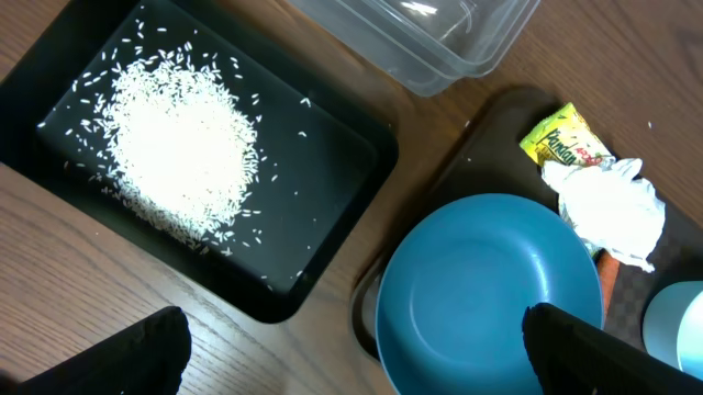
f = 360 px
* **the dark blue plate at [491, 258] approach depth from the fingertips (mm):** 210
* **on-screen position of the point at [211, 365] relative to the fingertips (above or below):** below
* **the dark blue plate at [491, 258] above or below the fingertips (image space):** above
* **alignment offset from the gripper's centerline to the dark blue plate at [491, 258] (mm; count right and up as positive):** +132, -128
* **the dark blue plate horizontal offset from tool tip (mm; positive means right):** +132
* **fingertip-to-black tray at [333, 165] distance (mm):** 239
